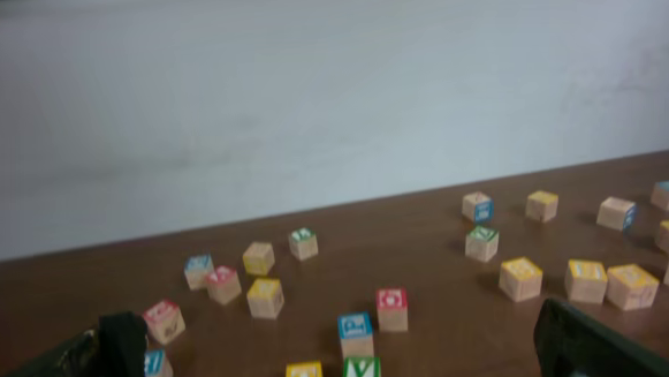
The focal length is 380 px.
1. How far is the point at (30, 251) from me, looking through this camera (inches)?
24.9 inches
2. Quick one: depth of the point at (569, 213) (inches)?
21.8 inches
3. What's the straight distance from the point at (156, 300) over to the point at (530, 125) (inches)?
26.0 inches
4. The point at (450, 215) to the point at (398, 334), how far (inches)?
10.5 inches
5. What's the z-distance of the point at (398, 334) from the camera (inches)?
14.9 inches
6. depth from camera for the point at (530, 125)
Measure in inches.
26.2 inches
